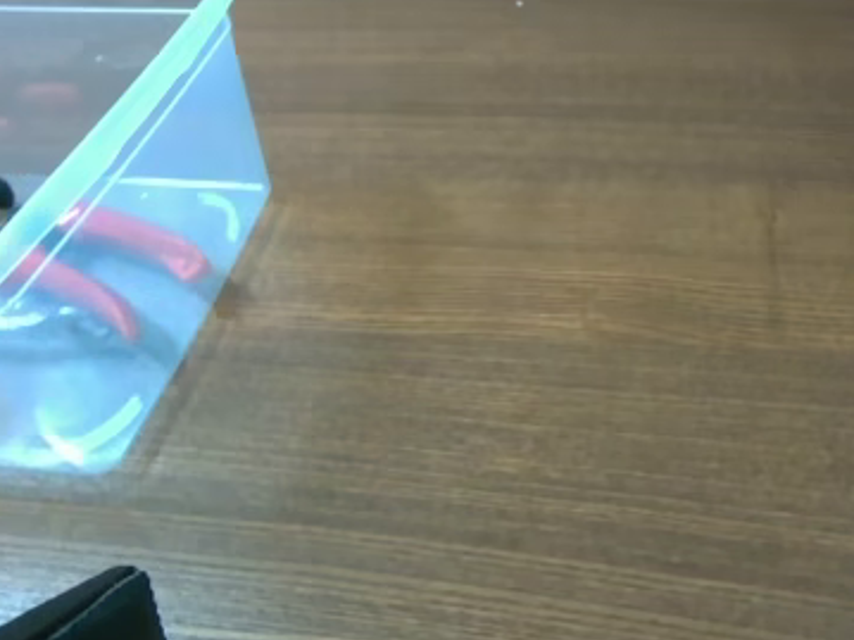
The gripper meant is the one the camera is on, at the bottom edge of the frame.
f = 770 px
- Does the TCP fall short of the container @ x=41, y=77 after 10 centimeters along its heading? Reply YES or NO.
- YES.
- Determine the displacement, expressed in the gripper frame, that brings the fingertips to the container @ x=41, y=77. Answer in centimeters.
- 22.4 centimeters left, 3.1 centimeters up and 28.8 centimeters forward.
